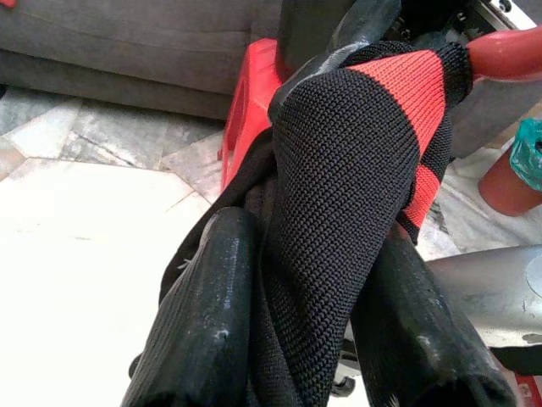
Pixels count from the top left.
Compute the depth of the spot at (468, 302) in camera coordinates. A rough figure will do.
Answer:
11 inches.
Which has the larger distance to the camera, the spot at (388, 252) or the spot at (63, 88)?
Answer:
The spot at (63, 88).
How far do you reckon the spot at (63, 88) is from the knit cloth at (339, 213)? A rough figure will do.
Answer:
44 inches.
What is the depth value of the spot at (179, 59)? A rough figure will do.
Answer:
35 inches.
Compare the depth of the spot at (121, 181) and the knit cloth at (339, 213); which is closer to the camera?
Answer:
The knit cloth at (339, 213).
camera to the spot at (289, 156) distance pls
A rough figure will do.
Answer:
3 inches.
